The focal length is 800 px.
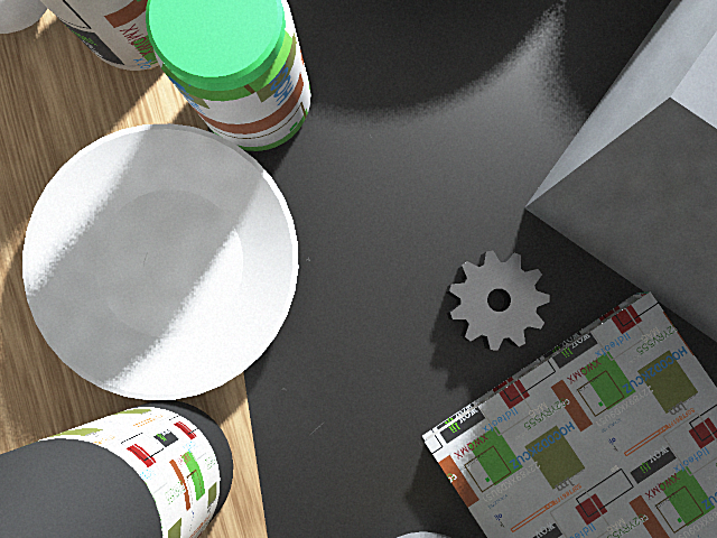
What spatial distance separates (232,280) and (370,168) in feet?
0.327

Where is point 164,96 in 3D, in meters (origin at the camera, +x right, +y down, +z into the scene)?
(-0.111, -0.099, 0.458)

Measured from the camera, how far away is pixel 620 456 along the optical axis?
0.417 meters

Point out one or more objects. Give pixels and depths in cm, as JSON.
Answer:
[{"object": "jar", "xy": [234, 65], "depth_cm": 32.8}, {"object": "plate", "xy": [160, 261], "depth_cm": 44.7}, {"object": "gear", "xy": [512, 295], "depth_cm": 42.5}]

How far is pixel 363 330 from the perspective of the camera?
44.7 centimetres

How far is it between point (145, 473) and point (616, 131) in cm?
21.6

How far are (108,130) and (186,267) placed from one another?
9.2 cm

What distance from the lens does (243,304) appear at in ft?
1.446

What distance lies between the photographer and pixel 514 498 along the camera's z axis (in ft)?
1.366

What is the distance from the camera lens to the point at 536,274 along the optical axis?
42.5 centimetres

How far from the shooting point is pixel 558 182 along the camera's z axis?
368mm

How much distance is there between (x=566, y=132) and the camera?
45.2cm

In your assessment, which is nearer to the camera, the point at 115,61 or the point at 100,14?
the point at 100,14

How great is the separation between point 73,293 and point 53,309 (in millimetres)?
15

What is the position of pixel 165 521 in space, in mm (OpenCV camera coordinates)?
(-72, 94, 299)

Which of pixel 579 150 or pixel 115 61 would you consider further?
pixel 115 61

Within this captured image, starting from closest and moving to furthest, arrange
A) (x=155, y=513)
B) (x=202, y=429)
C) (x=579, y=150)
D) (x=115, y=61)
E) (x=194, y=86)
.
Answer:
1. (x=155, y=513)
2. (x=194, y=86)
3. (x=579, y=150)
4. (x=202, y=429)
5. (x=115, y=61)

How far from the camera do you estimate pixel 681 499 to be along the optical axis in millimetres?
415
